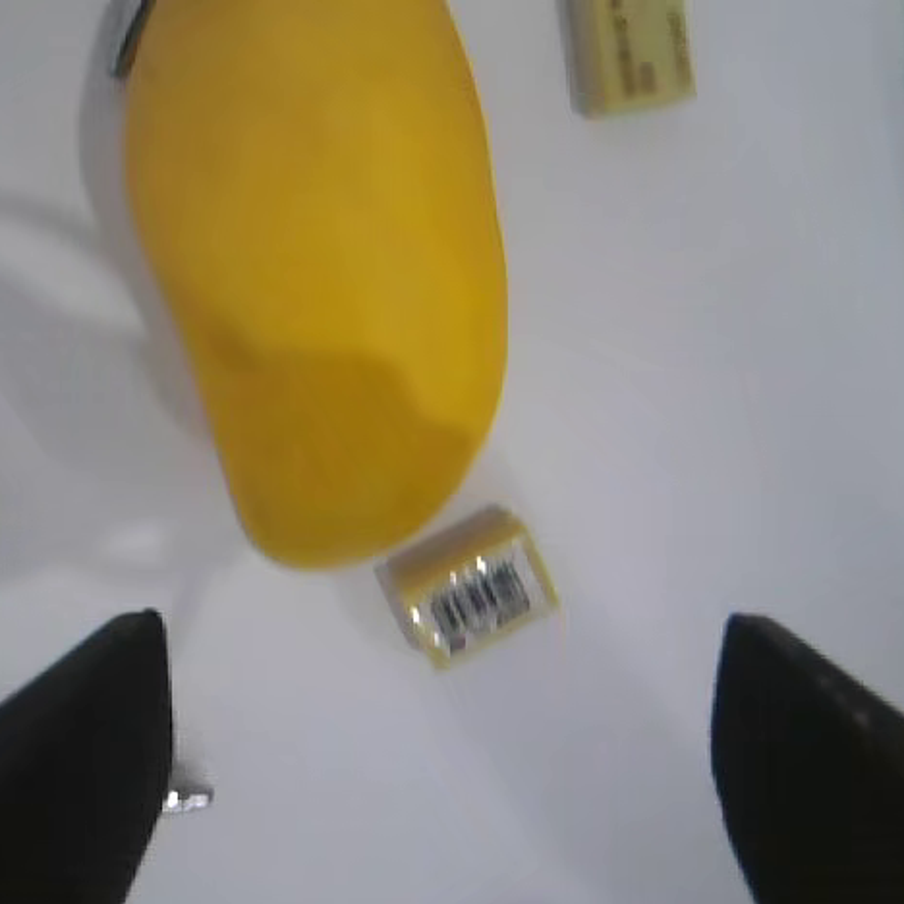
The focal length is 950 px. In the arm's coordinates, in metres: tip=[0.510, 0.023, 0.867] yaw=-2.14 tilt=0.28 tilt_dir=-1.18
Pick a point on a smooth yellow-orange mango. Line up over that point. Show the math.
Smooth yellow-orange mango: pixel (313, 203)
Spot straight below the gripper: (383, 555)
Offset right in the image ≈ -0.014 m
Offset up in the image ≈ 0.062 m
Image right, in the arm's axes = (cos(yaw), sin(yaw)) = (cos(-2.14), sin(-2.14)) = (-0.539, -0.842)
Image up, in the arm's axes = (-sin(yaw), cos(yaw)) = (0.842, -0.539)
Move = offset right * image right + offset up * image up = -0.014 * (-0.539, -0.842) + 0.062 * (0.842, -0.539) = (0.060, -0.022) m
Goal = tip + move = (0.510, 0.023) + (0.060, -0.022) = (0.570, 0.001) m
Distance to move = sqrt(0.060^2 + (-0.022)^2) = 0.064 m
Lined up to begin with (within 0.02 m)? 0.064 >= 0.02, so no
